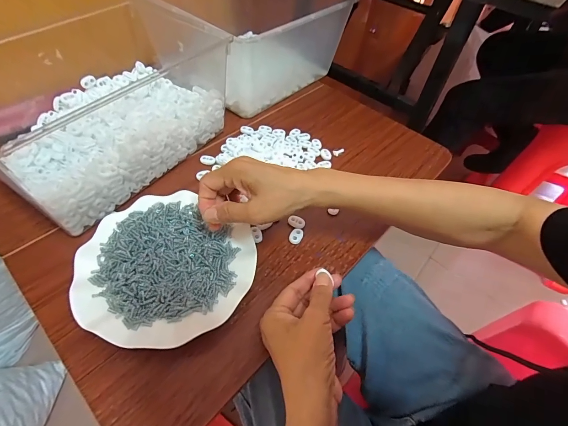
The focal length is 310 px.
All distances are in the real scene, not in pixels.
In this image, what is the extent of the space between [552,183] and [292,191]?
49.66 inches

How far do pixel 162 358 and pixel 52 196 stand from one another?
205 millimetres

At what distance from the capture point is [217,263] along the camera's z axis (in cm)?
34.9

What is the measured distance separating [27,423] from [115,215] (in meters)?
0.542

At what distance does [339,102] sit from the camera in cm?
59.3

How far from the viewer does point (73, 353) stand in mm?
294

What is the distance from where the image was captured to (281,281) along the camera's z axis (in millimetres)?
356

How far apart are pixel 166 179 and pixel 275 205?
0.206 m

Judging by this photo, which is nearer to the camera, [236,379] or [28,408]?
[236,379]

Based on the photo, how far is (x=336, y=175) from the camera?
33.2 centimetres

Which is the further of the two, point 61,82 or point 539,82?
point 539,82

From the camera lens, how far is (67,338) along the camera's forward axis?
0.985 feet

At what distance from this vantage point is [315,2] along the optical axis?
0.609m

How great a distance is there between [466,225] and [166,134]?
1.226ft

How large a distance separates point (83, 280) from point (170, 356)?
120 millimetres

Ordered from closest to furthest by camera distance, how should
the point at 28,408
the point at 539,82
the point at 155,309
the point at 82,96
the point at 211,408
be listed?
1. the point at 211,408
2. the point at 155,309
3. the point at 82,96
4. the point at 28,408
5. the point at 539,82

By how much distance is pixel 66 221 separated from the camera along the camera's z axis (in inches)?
13.72

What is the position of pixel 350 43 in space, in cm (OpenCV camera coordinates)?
(31.3, -80.2, 147.1)

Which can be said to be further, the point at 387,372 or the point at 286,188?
the point at 387,372

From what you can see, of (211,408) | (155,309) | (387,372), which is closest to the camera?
(211,408)

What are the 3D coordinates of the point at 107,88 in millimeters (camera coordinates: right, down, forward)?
(-270, -191, 477)

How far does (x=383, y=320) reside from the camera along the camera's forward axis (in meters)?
0.397

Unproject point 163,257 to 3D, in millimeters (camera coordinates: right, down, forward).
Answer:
(-132, 49, 342)
